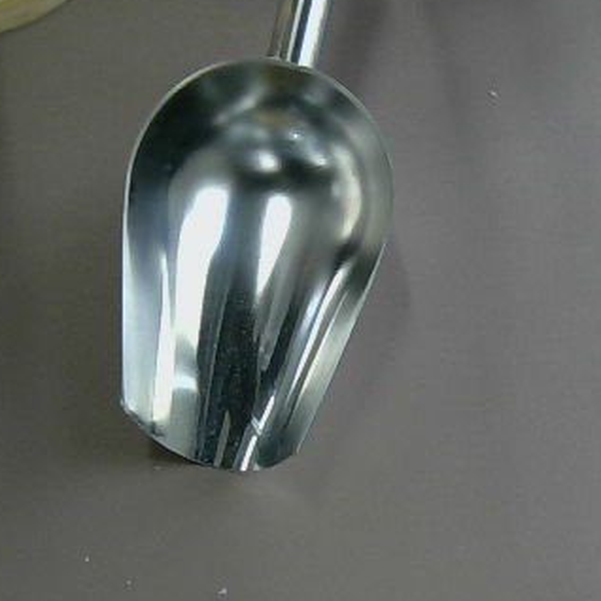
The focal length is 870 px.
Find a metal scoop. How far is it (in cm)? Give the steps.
Location: (257, 184)
Endpoints: (257, 59), (257, 467)
Size in the image = 467 - 59 = 408 px
Actual size: about 14.9 cm
Distance = focal length * actual size / size in the image = 870 * 14.9 / 408 = 31.8 cm
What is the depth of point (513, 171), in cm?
35.8
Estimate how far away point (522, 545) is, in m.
0.337
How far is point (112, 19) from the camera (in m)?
0.368
